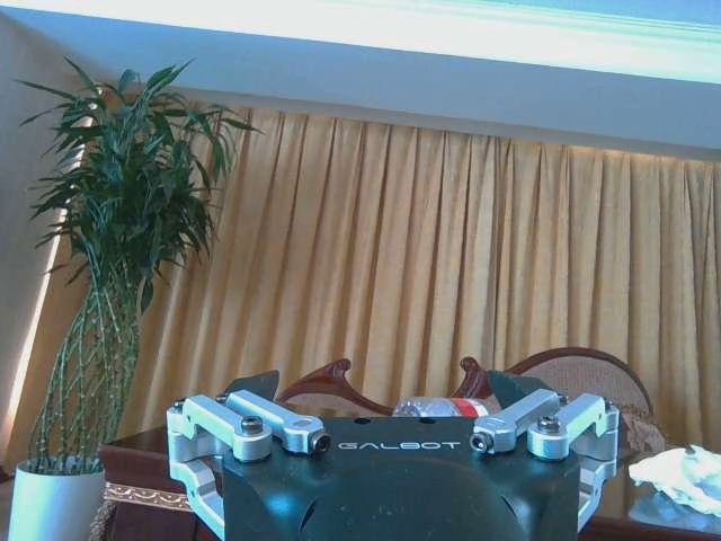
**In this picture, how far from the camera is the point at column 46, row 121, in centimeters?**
234.3 centimeters.

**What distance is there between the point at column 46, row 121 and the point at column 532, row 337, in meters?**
2.910 meters.

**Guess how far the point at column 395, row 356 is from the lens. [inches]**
97.4 inches.

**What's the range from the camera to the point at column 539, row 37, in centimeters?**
192.0 centimeters.

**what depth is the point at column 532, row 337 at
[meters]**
2.530 meters.

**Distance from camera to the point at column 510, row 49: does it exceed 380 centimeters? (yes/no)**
No.

